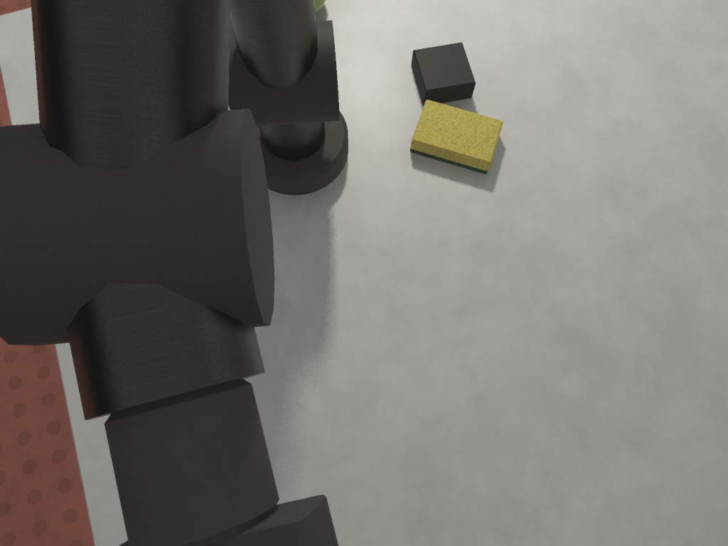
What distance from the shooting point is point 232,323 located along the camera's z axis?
0.735 ft

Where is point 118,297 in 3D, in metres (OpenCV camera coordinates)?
(-0.085, 0.009, 0.207)

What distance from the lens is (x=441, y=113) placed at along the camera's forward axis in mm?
668

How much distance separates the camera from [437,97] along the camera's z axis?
2.253 feet

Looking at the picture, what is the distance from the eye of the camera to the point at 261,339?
60.0 cm

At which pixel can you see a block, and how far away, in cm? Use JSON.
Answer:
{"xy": [443, 73], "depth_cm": 68.0}

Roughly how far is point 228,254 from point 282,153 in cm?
43.4

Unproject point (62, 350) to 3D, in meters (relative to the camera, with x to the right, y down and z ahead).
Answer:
(-0.301, 0.078, 0.593)

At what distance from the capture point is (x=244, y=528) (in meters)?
0.211

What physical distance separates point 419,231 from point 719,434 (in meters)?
0.354

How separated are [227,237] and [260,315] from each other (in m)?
0.037

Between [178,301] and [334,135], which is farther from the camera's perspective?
[334,135]

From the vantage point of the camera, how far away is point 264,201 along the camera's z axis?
0.874ft

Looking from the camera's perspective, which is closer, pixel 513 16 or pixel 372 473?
pixel 372 473

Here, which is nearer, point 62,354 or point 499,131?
point 62,354

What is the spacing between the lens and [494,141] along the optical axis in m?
0.656

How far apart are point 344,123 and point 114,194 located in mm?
475

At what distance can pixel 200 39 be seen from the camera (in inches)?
8.13
